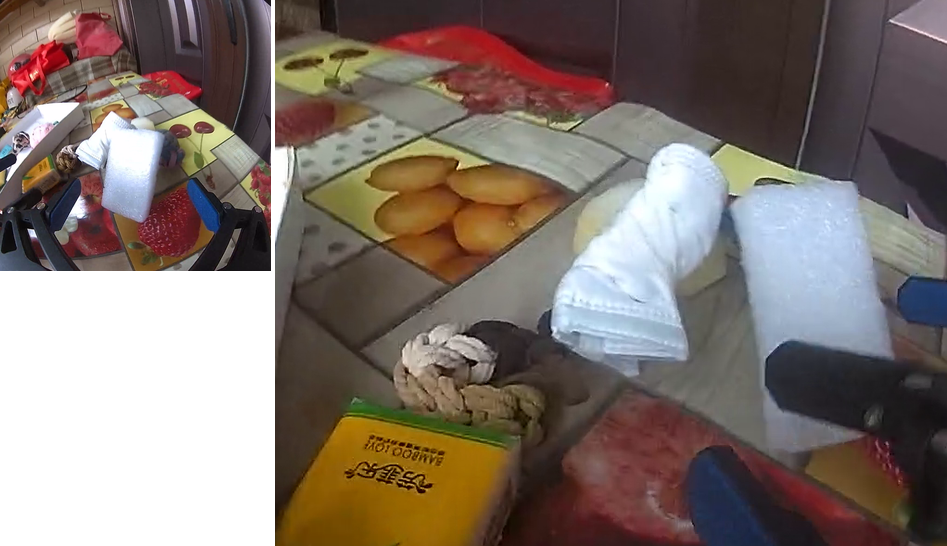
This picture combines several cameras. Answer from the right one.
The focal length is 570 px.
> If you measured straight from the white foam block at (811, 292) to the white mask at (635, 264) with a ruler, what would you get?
2.3 inches
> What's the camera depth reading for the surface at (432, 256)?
9.7 inches
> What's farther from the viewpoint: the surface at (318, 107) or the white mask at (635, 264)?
the surface at (318, 107)
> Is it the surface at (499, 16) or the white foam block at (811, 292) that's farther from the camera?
the surface at (499, 16)
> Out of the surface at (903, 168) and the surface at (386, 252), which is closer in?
the surface at (386, 252)
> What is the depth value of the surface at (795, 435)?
6.3 inches
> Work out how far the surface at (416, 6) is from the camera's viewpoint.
29.7 inches
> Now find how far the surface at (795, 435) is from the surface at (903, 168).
19.3 inches
